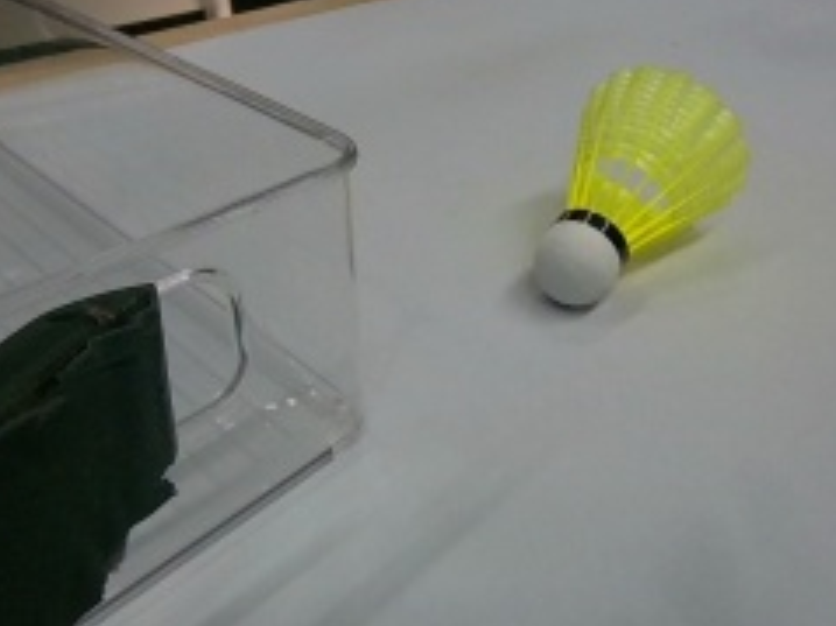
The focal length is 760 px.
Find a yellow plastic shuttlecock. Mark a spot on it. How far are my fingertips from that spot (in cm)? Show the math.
Where the fingertips would meet: pixel (537, 341), depth ≈ 11.4 cm
Yellow plastic shuttlecock: pixel (659, 145), depth ≈ 25.1 cm
Ahead = object depth - fingertip depth = 25.1 - 11.4 = 13.7 cm
Right of the fingertips ≈ 5.2 cm
Down from the fingertips ≈ -5.6 cm
Total distance = sqrt(ahead^2 + right^2 + down^2) = sqrt(13.7^2 + 5.2^2 + (-5.6)^2) = 15.7 cm
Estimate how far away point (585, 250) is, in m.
0.232
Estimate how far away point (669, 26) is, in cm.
49.0
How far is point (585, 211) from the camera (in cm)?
24.0
